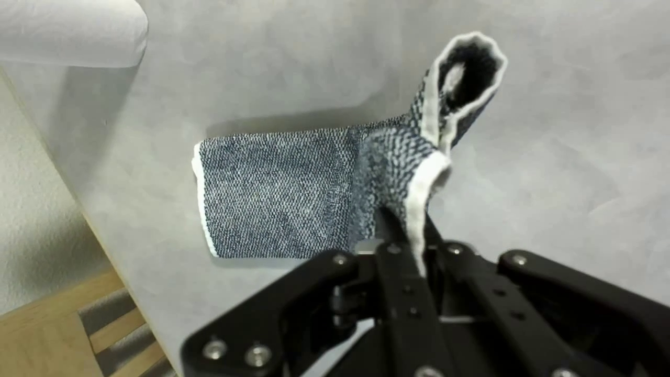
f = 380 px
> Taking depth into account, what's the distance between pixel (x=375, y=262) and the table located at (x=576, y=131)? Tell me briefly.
About 32.0 cm apart.
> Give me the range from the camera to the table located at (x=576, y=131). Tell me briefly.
The camera is 35.6 cm from the table located at (x=576, y=131).
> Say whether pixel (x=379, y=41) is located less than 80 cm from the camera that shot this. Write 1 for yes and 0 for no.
1
